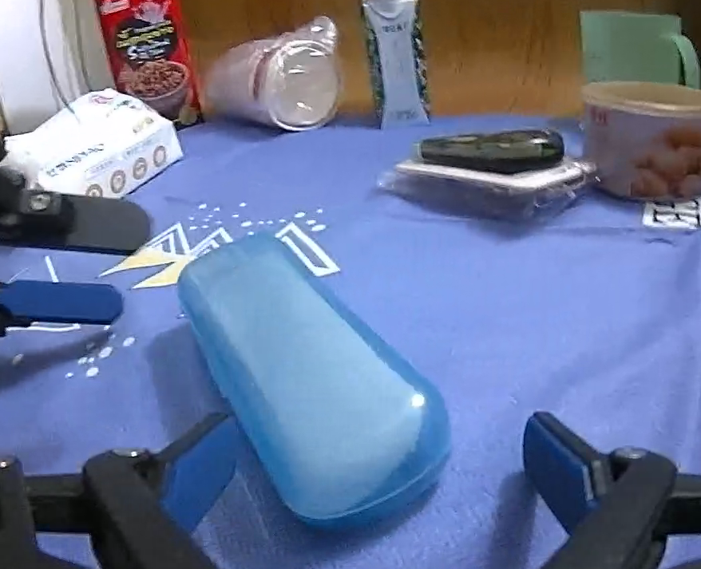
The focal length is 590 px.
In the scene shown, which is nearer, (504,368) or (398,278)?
(504,368)

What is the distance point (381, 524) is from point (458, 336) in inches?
3.47

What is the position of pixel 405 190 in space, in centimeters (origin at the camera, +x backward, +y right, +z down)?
(-35.1, 3.3, -5.6)

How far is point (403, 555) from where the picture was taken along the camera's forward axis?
0.480 feet

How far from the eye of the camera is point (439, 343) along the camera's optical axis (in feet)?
0.728

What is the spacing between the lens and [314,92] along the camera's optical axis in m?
0.523

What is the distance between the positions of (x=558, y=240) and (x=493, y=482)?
14.6 cm

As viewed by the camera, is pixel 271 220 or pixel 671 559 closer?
pixel 671 559

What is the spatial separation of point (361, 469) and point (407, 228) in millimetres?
195

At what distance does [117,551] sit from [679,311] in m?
0.212

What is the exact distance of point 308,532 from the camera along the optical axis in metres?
0.158

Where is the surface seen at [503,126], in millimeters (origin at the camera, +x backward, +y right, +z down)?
(-458, 122, -127)

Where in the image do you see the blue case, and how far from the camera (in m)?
(308, 376), 0.151 m

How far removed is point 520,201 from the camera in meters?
0.293

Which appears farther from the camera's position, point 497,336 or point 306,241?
point 306,241

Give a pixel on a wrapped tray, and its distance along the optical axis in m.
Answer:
(486, 182), 0.298 m

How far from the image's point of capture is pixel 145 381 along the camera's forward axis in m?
0.233

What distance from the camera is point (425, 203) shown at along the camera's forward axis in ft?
1.084

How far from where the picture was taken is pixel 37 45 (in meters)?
0.771
